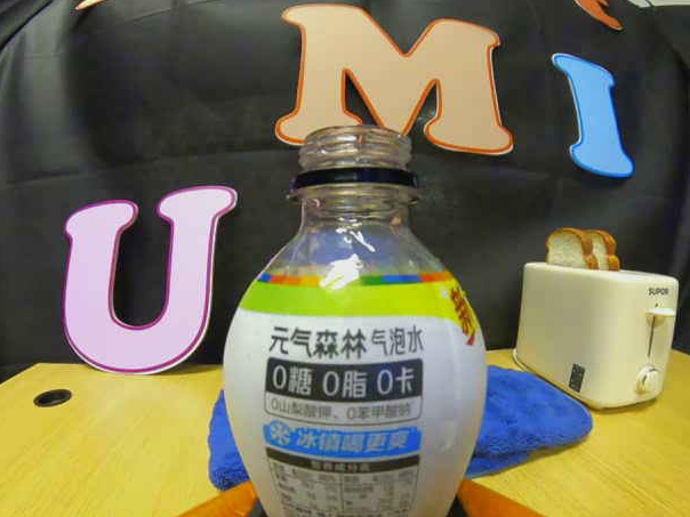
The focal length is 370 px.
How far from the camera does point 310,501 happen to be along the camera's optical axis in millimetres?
65

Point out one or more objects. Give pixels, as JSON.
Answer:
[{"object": "water bottle", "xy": [354, 386]}]

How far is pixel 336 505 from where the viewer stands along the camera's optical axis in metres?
0.064

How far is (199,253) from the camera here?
463 mm

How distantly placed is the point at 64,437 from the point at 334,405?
331 millimetres

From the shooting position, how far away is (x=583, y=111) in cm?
50.9

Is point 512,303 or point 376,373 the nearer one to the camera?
point 376,373

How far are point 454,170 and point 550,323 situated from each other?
0.259m

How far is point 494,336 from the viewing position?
1.651 feet

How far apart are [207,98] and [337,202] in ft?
1.529

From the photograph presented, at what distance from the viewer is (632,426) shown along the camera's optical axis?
22.2 centimetres

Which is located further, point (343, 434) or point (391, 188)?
point (391, 188)

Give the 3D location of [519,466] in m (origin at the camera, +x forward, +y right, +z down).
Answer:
(0.194, 0.123, 0.159)

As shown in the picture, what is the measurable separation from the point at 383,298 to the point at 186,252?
0.449 m

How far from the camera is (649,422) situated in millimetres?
221

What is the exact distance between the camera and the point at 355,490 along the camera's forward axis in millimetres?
63

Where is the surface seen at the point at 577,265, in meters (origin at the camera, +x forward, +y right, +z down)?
(0.348, 0.256, -0.003)

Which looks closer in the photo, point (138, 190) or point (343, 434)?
point (343, 434)
